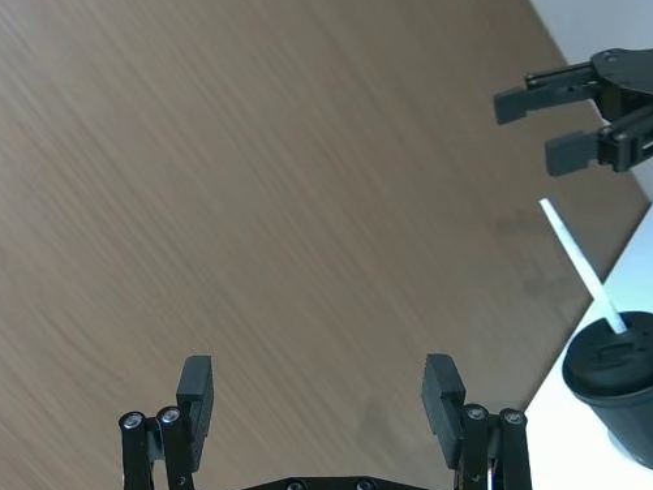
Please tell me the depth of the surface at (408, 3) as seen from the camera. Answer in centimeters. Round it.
It's about 57 centimeters away.
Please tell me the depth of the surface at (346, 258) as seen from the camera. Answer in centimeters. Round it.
It's about 46 centimeters away.
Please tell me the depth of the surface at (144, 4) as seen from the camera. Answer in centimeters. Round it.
It's about 41 centimeters away.
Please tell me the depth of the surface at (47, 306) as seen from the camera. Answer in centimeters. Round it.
It's about 33 centimeters away.
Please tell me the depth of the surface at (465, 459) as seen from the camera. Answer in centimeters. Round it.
It's about 15 centimeters away.
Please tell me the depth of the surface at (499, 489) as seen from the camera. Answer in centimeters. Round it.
It's about 14 centimeters away.
